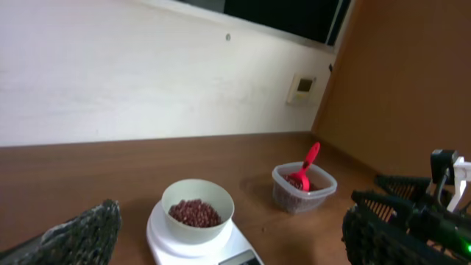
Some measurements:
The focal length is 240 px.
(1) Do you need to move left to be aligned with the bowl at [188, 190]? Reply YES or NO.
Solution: YES
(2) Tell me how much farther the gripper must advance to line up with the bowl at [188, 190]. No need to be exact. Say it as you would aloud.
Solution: eleven inches
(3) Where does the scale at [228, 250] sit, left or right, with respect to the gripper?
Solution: left
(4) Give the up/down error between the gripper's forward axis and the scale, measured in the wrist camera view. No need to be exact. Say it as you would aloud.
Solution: down by eleven inches
